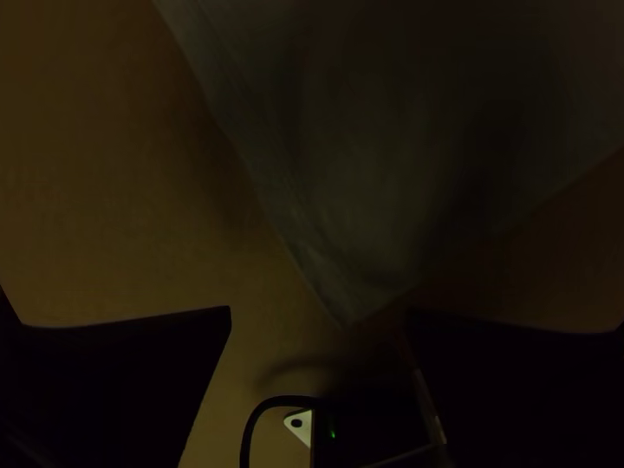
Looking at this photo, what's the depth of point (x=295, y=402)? 13.8 cm
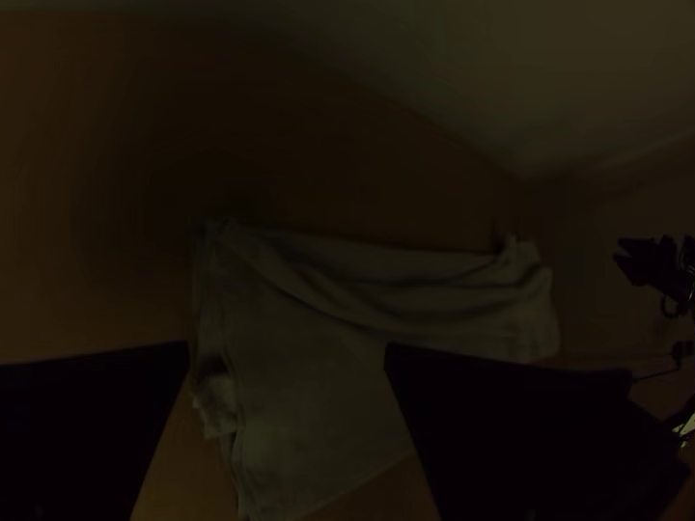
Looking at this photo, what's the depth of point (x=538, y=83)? 43.8 cm
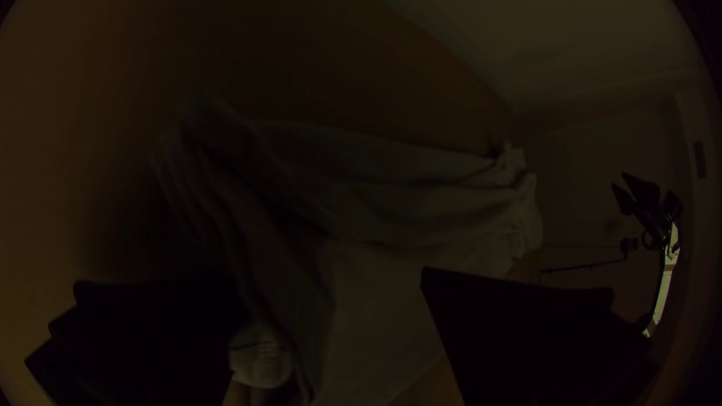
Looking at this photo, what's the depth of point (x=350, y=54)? 18.0 cm
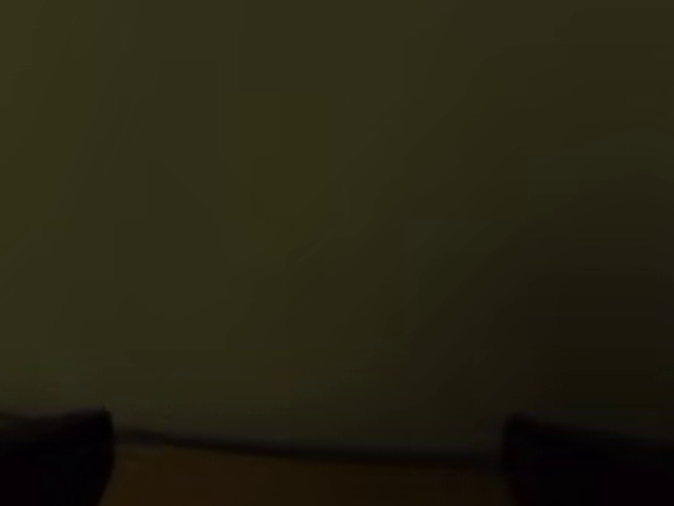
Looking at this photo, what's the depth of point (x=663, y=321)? 36.8 cm
